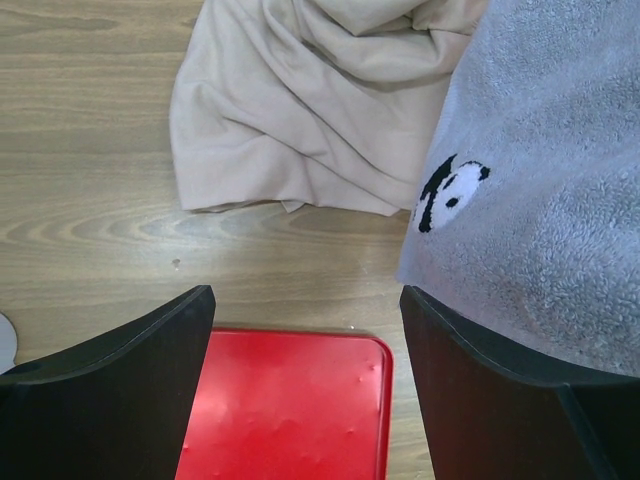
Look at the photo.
Query: How far off is the spot at (143,164) from whoever took this picture (mm)?
Result: 310 mm.
Query: Judging from the image, how far is the spot at (143,164) from the spot at (48,426) (mm)?
Result: 284 mm.
Query: What distance separates the spot at (346,52) from the camera (mm)?
Result: 287 mm.
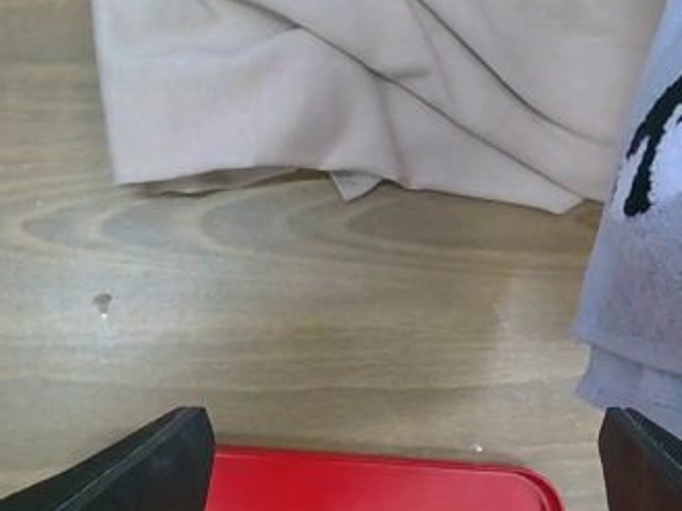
Query: How far off is the spot at (223,318) from whoever took this picture (mm)?
Result: 318 mm.
Query: Judging from the image, how far is the spot at (223,318) from the spot at (620,285) (mm)?
Result: 160 mm.
Query: What distance separates the spot at (535,158) from the camera (mm)?
Result: 320 mm.
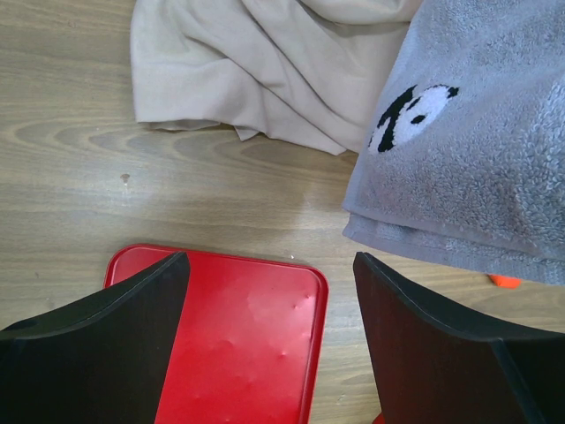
Query: How far off is the spot at (545,42) from whoever took this picture (mm)?
Result: 140 mm.
Query: Judging from the image, how far is the spot at (63,359) from the spot at (533,374) (mm)?
Result: 80 mm.
Query: What distance separates the spot at (220,56) from the camera (mm)?
Result: 270 mm.
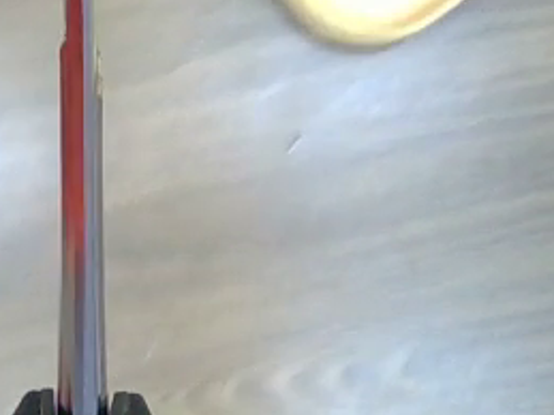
Query: How far off is the spot at (324,407) from whoever took this picture (mm)?
Result: 333 mm.
Query: Judging from the image, how far is the spot at (324,407) from the spot at (550,238) (mm)?
Result: 106 mm.
Query: What distance separates the spot at (550,238) from the camera (mm)?
Result: 339 mm.
